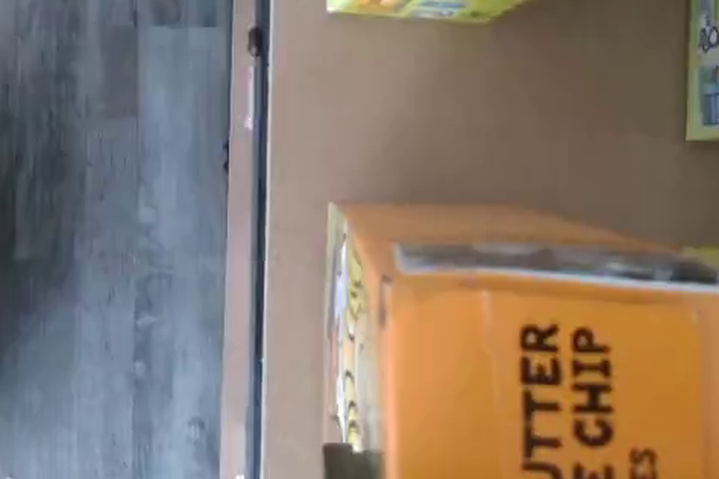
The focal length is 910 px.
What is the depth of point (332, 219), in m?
0.245
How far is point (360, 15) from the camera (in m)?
0.270
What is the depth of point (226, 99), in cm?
97.7
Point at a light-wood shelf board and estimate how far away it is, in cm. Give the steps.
Location: (440, 117)
Opposite edges: (270, 114), (684, 121)
Span in the image = √((684 - 270)² + (121 - 114)²) = 414 px
Actual span ≈ 12.4 cm
Distance = focal length × actual span / span in the image = 910 × 12.4 / 414 = 27.3 cm
